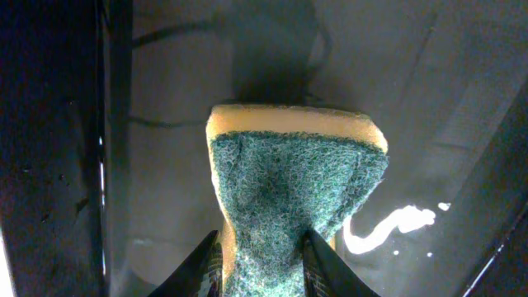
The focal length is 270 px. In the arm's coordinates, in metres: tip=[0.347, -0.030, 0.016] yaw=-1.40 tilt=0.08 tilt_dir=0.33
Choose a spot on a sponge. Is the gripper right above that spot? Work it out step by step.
Sponge: pixel (298, 190)
Where the gripper would land: (262, 243)
Gap right in the image ≈ 0.011 m
Gap up in the image ≈ 0.024 m
Image right, in the arm's axes = (cos(yaw), sin(yaw)) = (cos(-1.40), sin(-1.40)) = (0.170, -0.985)
Image up, in the arm's axes = (-sin(yaw), cos(yaw)) = (0.985, 0.170)
Move = gap right · image right + gap up · image up = 0.011 · (0.170, -0.985) + 0.024 · (0.985, 0.170) = (0.026, -0.007) m
Goal = tip + move = (0.347, -0.030) + (0.026, -0.007) = (0.373, -0.037) m
Distance to move = √(0.026² + (-0.007)²) = 0.027 m
Lined up (within 0.02 m)? 0.027 ≥ 0.02, so no
